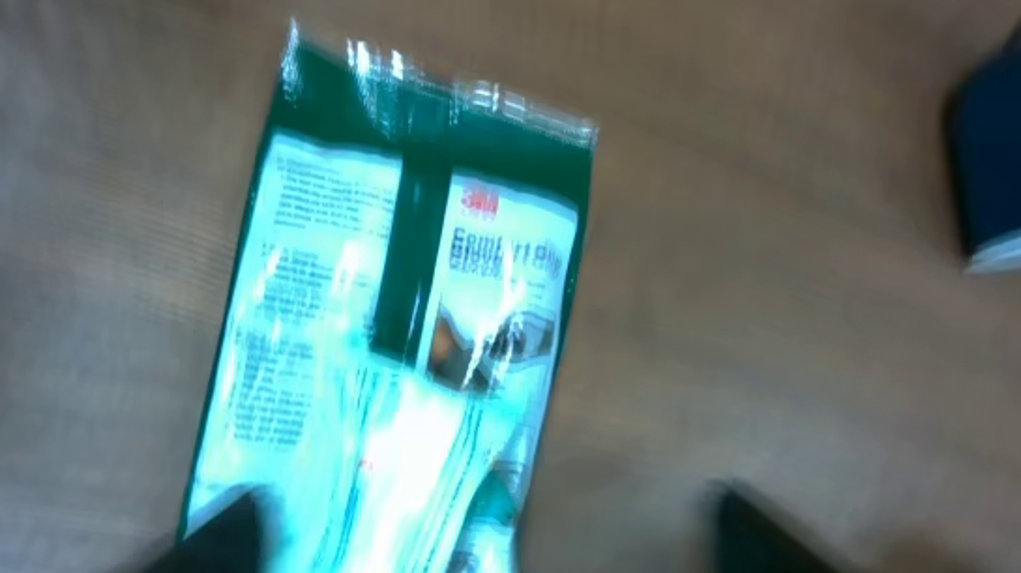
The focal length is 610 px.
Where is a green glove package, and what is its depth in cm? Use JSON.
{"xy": [407, 263], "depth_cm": 23.9}
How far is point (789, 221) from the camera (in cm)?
31.9
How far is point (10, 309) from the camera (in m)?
0.208
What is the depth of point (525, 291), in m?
0.253
